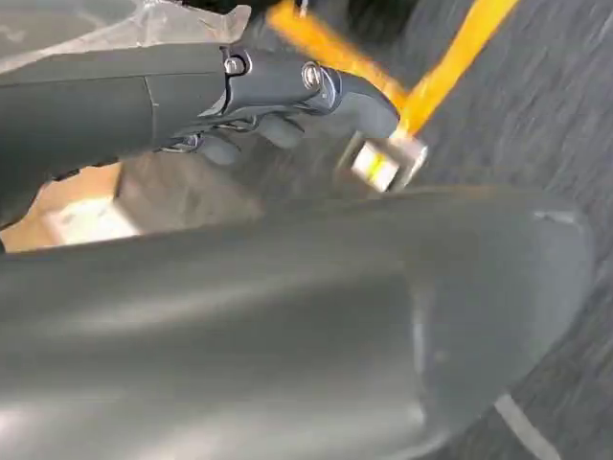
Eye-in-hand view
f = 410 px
Query: As seen in the photo, which lies farther from the camera: pixel <424, 59> or pixel <535, 67>?
A) pixel <535, 67>
B) pixel <424, 59>
Result: B
Query: As seen in the photo, which lies farther from the camera: pixel <541, 60> or pixel <364, 55>?
A) pixel <541, 60>
B) pixel <364, 55>
Result: B
Query: As seen in the photo, which lies farther from the camera: pixel <507, 96> or pixel <365, 41>?
A) pixel <365, 41>
B) pixel <507, 96>
Result: A
Query: What's the range from the camera to pixel <586, 329>?
A) 101.1 centimetres
B) 184.1 centimetres
C) 55.5 centimetres
Result: C
Query: How far are pixel <507, 96> and pixel <424, 59> from each other?
A) 23.8 centimetres
B) 12.3 centimetres
Result: B
Query: What's the as-the-crow-flies distance from pixel <586, 329> to pixel <541, 60>?
A) 52.9 centimetres
B) 34.6 centimetres
Result: B
Query: Tell me how far it is between pixel <364, 55> and pixel <365, 41>.
Result: 1.8 centimetres
